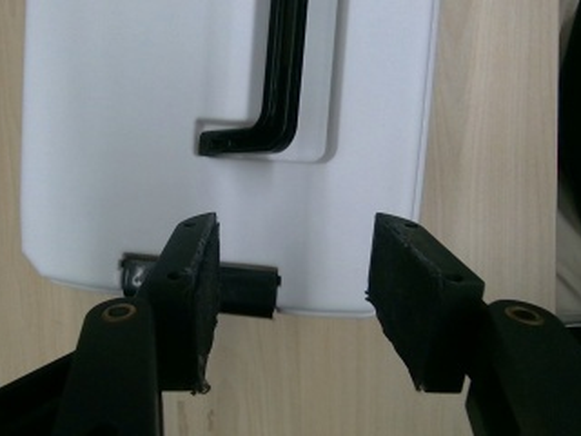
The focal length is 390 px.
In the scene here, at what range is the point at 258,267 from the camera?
0.165 meters

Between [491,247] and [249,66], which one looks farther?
[491,247]

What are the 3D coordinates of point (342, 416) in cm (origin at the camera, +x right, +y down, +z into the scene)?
(4.1, 15.8, 31.6)

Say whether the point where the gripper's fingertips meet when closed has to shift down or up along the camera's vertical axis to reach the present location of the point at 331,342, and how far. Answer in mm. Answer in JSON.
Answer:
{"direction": "down", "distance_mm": 91}

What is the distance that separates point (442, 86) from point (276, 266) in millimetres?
211

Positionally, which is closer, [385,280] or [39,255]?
[385,280]

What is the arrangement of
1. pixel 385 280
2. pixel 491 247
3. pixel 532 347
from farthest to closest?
pixel 491 247, pixel 385 280, pixel 532 347

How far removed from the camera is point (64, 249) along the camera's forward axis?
0.556ft

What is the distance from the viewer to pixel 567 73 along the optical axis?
35.7 centimetres

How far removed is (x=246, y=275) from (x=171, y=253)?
0.272 feet

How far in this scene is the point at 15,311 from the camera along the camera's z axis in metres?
0.326

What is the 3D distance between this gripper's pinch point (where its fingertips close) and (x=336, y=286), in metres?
0.058

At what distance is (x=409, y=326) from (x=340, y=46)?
0.380 feet

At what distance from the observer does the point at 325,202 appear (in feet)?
0.533

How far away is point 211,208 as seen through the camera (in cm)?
16.5

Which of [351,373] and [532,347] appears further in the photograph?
[351,373]

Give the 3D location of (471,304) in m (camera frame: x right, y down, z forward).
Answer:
(0.033, 0.016, 0.075)

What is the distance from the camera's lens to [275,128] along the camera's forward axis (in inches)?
5.40

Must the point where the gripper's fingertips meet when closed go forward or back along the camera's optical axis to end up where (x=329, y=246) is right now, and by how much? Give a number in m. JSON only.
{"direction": "forward", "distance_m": 0.051}

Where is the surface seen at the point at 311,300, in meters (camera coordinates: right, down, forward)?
(0.008, 0.034, 0.166)

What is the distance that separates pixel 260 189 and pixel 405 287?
0.290 ft

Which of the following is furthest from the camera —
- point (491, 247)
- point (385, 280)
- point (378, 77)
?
point (491, 247)

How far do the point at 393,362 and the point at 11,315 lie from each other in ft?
1.071

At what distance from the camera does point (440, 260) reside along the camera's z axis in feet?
0.267

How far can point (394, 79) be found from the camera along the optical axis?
0.157 metres

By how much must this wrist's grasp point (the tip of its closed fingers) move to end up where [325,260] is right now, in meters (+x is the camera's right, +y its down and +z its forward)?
(0.013, 0.011, 0.051)
